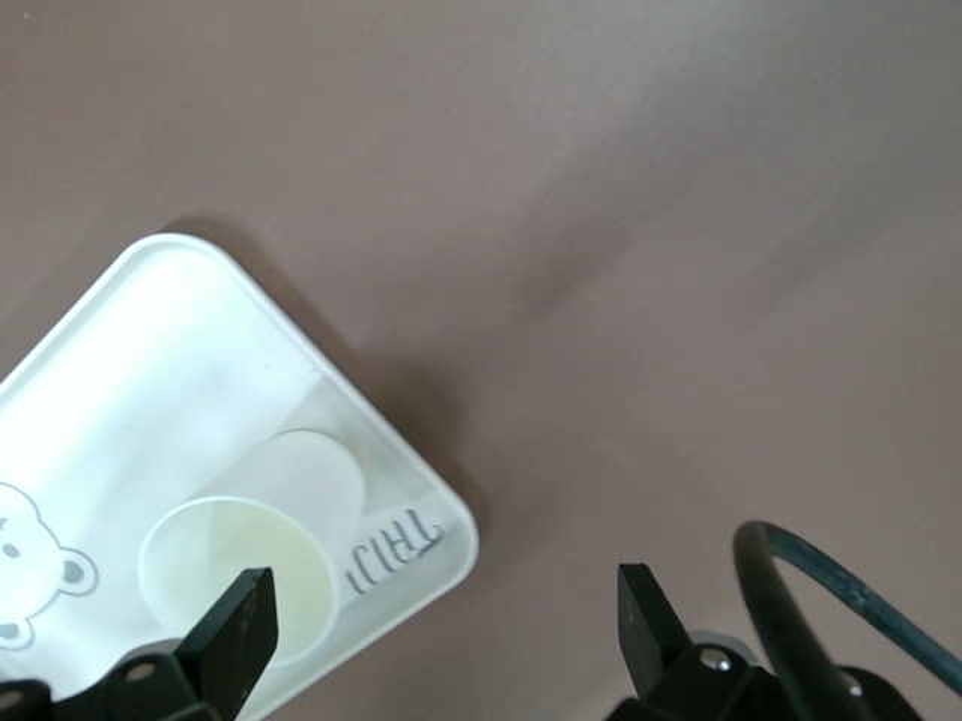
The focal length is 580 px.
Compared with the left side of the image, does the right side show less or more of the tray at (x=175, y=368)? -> less
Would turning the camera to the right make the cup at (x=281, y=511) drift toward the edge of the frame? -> yes
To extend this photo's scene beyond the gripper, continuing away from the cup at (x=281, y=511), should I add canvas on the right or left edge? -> right
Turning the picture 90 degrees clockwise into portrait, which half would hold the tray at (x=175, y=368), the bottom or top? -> top
